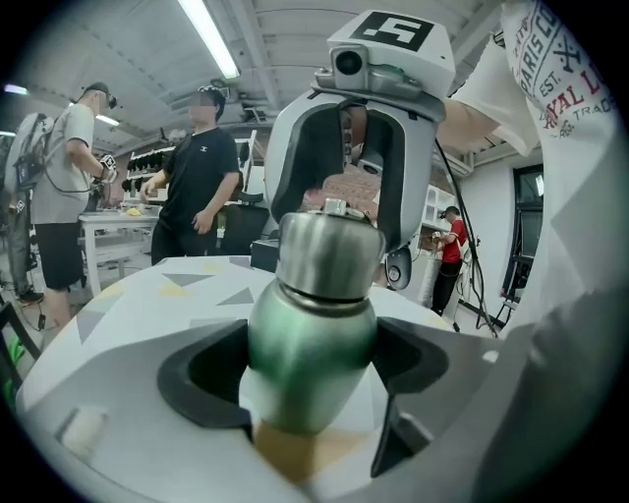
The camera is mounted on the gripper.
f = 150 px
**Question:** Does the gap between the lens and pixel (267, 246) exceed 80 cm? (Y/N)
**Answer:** N

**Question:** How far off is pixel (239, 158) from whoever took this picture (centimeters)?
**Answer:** 163.0 cm.

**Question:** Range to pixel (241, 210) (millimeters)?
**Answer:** Maybe 1614 mm.

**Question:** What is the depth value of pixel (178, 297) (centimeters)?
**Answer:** I'd estimate 17.7 cm.

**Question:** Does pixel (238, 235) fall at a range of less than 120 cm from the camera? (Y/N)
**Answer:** N

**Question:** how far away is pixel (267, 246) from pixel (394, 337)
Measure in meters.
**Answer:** My estimate is 0.344 m.

